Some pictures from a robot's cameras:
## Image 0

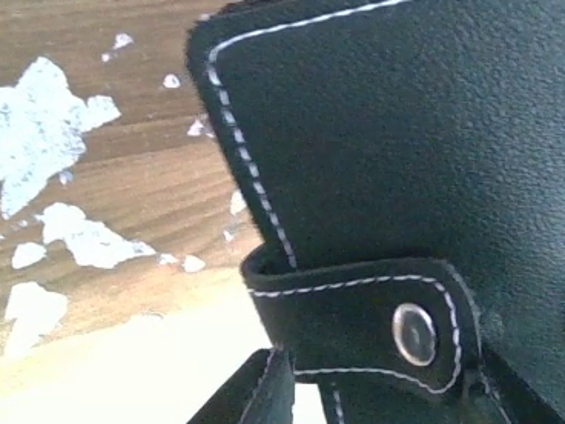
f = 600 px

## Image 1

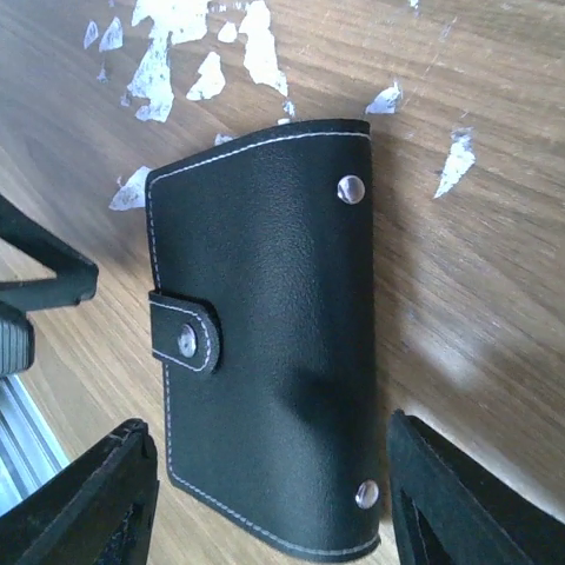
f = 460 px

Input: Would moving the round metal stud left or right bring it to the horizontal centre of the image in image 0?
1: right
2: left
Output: 2
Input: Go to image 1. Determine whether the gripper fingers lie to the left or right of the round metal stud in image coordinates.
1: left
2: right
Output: 2
